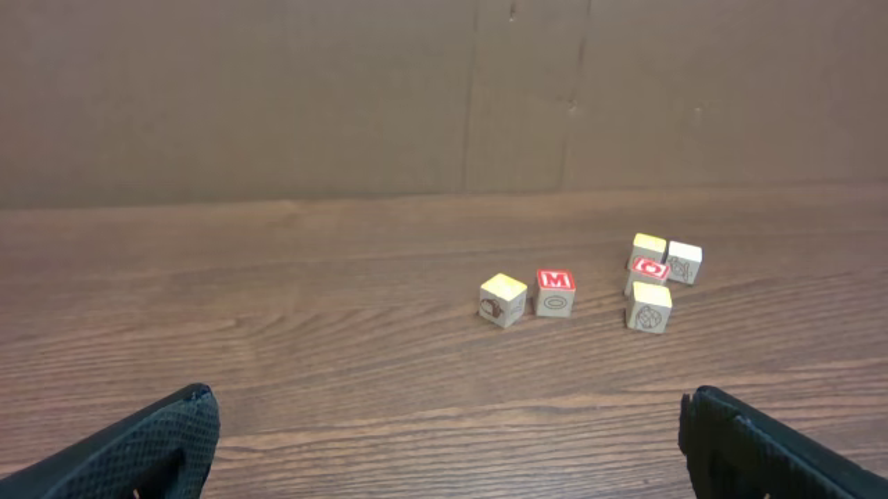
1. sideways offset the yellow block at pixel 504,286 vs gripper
About 5.0 cm to the right, I think.
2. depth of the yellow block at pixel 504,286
Approximately 38.5 cm.
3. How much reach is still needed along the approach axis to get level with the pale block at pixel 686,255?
32.9 cm forward.
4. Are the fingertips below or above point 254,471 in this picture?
The fingertips appear above point 254,471 in the picture.
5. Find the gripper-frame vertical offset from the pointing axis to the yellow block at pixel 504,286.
It's 12.4 cm down in the gripper's frame.
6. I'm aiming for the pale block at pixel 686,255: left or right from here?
It's right for the pale block at pixel 686,255.
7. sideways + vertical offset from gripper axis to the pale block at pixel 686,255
You'd move 23.9 cm to the right and 12.9 cm down.
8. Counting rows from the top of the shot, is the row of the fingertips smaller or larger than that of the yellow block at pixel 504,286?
The row number is larger for the fingertips.
